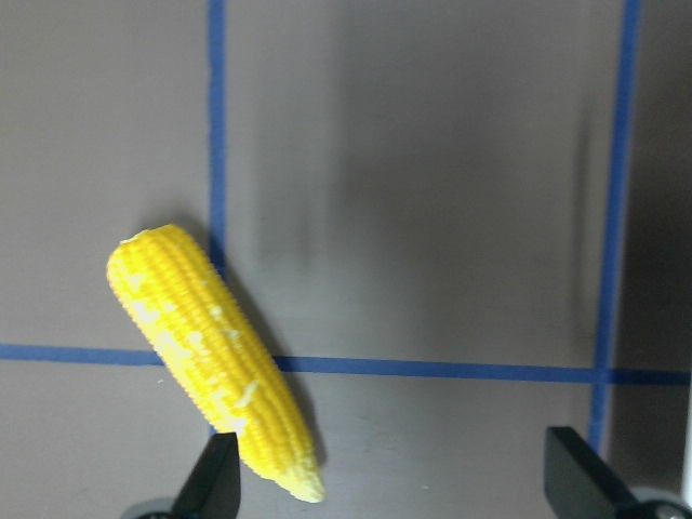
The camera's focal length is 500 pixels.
**Question:** camera to the spot at (68, 363) distance pls
Measure in m. Number only.
**Answer:** 0.310

**Question:** Would you say the spot at (429, 69) lies more than 0.1m from where the camera is? Yes or no?
**Answer:** Yes

**Question:** what depth is the spot at (463, 195) at
Measure in m. Number only.
**Answer:** 0.303

**Question:** Looking at this photo, what's the depth of the spot at (378, 127) (m)? Number only.
**Answer:** 0.296

**Question:** Distance from camera to the spot at (129, 116): does it exceed 0.6m? Yes or no?
**Answer:** No

